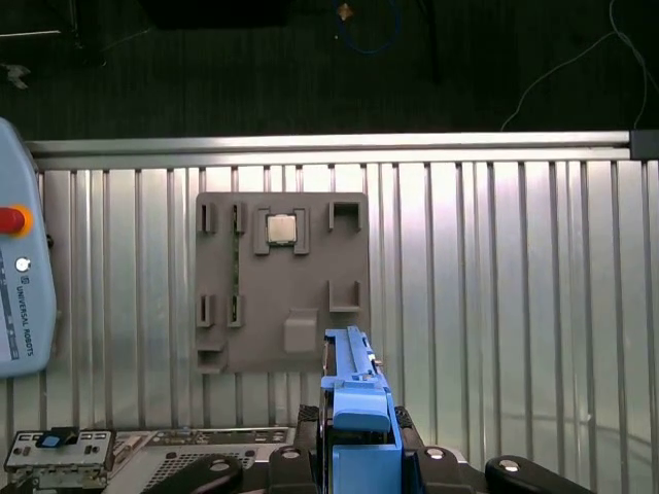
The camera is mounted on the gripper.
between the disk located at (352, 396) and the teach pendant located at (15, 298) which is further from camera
The teach pendant.

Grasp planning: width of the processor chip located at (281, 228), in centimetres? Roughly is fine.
3 centimeters.

